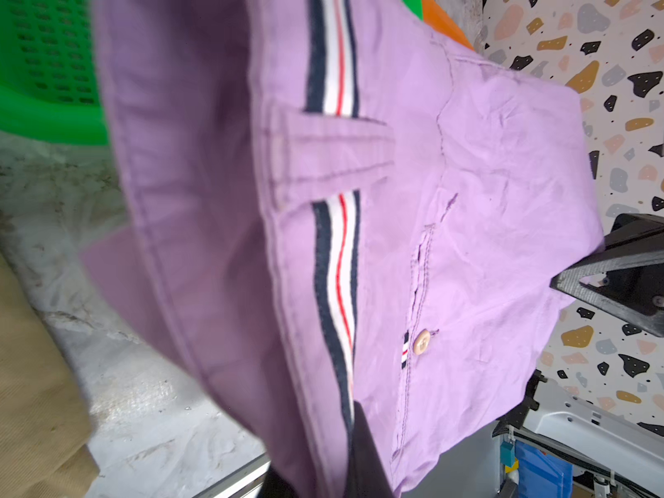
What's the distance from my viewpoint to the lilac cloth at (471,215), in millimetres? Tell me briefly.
From the viewpoint of this photo, the lilac cloth at (471,215) is 177 mm away.
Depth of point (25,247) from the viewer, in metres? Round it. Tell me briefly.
The distance from the camera to point (25,247) is 0.18 m.
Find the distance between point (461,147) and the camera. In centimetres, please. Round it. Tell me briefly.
In camera coordinates, point (461,147) has a depth of 16 cm.
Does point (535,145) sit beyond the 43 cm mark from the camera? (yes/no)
No.
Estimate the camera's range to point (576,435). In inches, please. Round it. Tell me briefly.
Relative to the camera, point (576,435) sits at a depth of 15 in.
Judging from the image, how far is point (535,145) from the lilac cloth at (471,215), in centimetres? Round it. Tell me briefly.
The estimated distance from the lilac cloth at (471,215) to point (535,145) is 7 cm.
